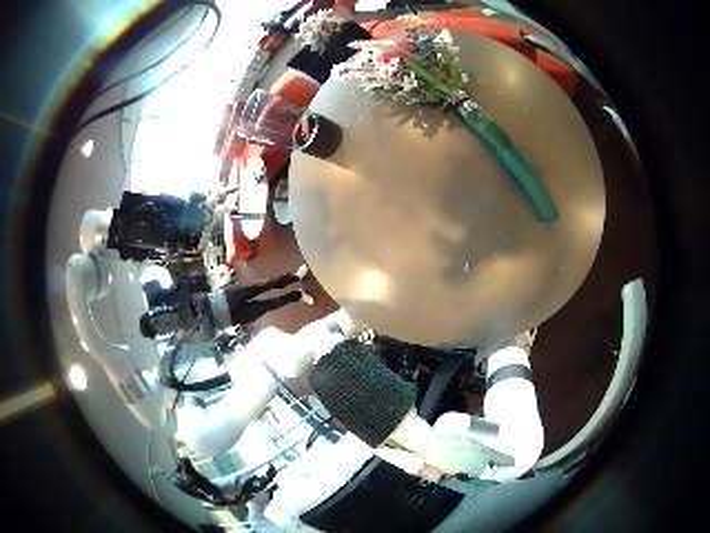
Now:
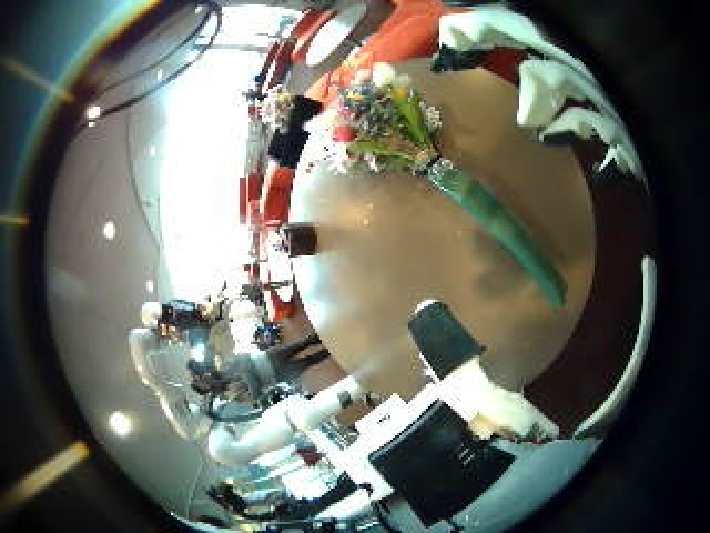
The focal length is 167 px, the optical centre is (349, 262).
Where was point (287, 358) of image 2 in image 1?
[244, 300]
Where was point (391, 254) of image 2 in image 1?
[451, 160]
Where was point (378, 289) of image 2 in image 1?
[423, 195]
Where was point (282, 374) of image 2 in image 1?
[236, 317]
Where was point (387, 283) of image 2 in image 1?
[438, 188]
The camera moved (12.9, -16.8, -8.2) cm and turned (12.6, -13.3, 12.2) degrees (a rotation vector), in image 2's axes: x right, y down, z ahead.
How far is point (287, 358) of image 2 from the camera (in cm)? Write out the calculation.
Same point in image 1: (244, 300)
Lens distortion: too large to triangulate
Estimated depth ≈ 145.7 cm
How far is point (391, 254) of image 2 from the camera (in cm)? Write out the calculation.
Same point in image 1: (451, 160)
Lens distortion: too large to triangulate
Estimated depth ≈ 33.6 cm
